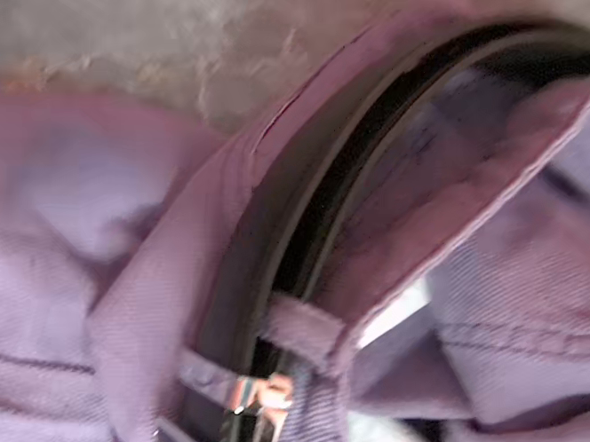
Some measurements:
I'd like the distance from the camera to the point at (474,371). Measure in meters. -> 0.185 meters.
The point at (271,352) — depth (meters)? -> 0.154 meters.
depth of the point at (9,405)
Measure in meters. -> 0.168 meters.
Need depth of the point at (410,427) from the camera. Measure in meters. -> 0.196 meters.
